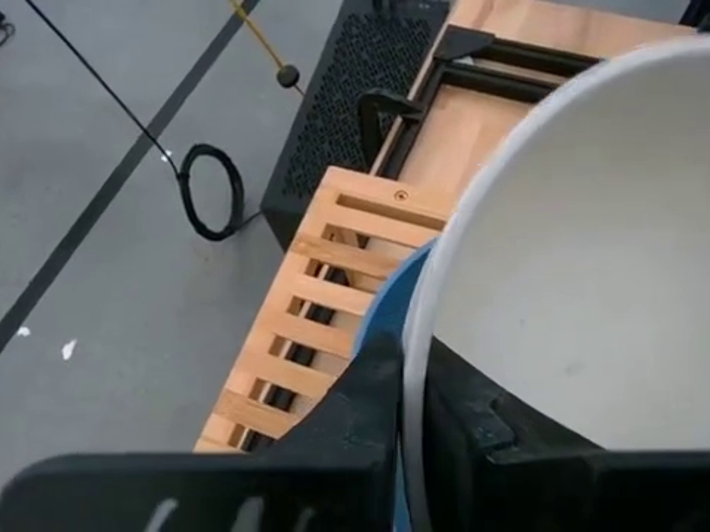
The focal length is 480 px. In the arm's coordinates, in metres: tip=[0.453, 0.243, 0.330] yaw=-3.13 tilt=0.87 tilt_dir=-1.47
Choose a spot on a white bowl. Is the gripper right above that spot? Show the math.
White bowl: at (626, 282)
Going straight down, the gripper lands at: (410, 354)
Gap right in the picture ≈ 0.065 m
Gap up in the picture ≈ 0.029 m
Picture right, in the arm's axes = (cos(yaw), sin(yaw)) = (cos(-3.13), sin(-3.13)) = (-1.000, -0.012)
Picture up, in the arm's axes = (-sin(yaw), cos(yaw)) = (0.012, -1.000)
Move = gap right × picture right + gap up × picture up = 0.065 × (-1.000, -0.012) + 0.029 × (0.012, -1.000) = (-0.065, -0.030) m
Target = tip + move = (0.453, 0.243) + (-0.065, -0.030) = (0.388, 0.213) m
Distance to move = √((-0.065)² + (-0.030)²) = 0.072 m
Lined up (within 0.02 m)? 0.072 ≥ 0.02, so no
